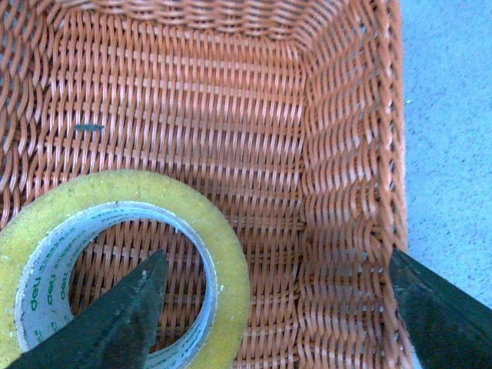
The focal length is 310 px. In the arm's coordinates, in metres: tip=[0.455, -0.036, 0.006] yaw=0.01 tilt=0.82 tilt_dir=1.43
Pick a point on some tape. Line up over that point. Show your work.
Tape: pixel (223, 253)
Spot straight below the gripper: (249, 262)
Offset right in the image ≈ -0.012 m
Offset up in the image ≈ 0.003 m
Image right, in the arm's axes = (cos(yaw), sin(yaw)) = (cos(0.01), sin(0.01)) = (1.000, 0.010)
Image up, in the arm's axes = (-sin(yaw), cos(yaw)) = (-0.010, 1.000)
Move = offset right × image right + offset up × image up = -0.012 × (1.000, 0.010) + 0.003 × (-0.010, 1.000) = (-0.012, 0.003) m
New position = tip + move = (0.455, -0.036) + (-0.012, 0.003) = (0.443, -0.033) m
Distance to move = √((-0.012)² + 0.003²) = 0.012 m
Lined up before moving (within 0.02 m)? 0.012 < 0.02, so yes
